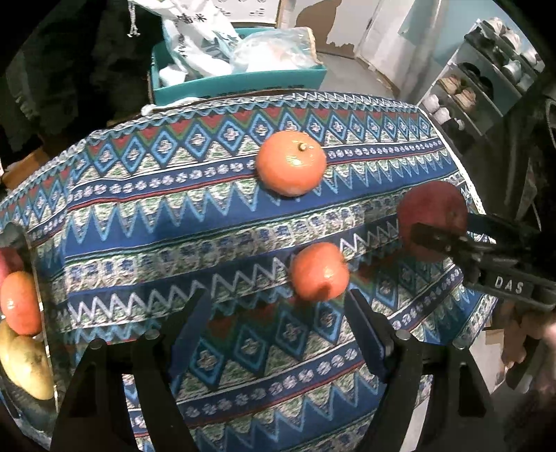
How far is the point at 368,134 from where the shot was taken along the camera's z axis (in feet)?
0.86

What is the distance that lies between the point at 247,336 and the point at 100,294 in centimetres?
12.6

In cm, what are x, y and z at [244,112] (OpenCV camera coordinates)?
(-3.6, -13.9, 21.3)

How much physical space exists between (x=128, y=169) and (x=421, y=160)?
40.4 cm

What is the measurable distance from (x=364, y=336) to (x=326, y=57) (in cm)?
170.7

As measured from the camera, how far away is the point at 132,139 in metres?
0.17

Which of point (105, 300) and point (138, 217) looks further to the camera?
point (138, 217)

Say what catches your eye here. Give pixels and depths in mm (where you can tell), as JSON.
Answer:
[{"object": "shoe rack", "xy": [487, 70]}, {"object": "teal box", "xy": [240, 80], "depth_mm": 297}, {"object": "glass bowl", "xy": [35, 278]}, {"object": "small orange", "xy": [319, 271], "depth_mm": 147}, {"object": "larger orange", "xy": [291, 162], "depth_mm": 166}]

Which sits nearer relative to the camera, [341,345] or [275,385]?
[275,385]

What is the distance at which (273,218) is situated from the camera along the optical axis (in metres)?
0.20

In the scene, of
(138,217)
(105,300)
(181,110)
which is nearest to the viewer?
(105,300)

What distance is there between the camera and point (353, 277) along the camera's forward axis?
0.19 m

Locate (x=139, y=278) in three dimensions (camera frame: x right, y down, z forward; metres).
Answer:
(-0.109, 0.035, 0.143)

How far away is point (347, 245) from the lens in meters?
0.20

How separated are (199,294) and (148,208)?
0.380ft

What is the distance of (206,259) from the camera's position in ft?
0.55

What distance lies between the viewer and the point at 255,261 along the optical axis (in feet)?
0.59

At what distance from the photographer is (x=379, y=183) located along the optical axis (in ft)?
0.80
